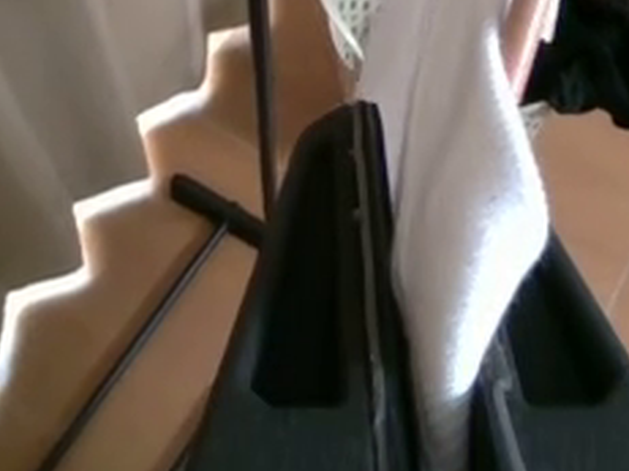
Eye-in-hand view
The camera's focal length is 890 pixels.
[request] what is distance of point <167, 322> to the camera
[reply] 4.7 feet.
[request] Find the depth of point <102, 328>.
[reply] Roughly 4.7 feet.
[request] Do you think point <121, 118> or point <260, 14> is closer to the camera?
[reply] Point <260, 14> sits closer.
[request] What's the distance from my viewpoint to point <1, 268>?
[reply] Depth: 4.4 feet.
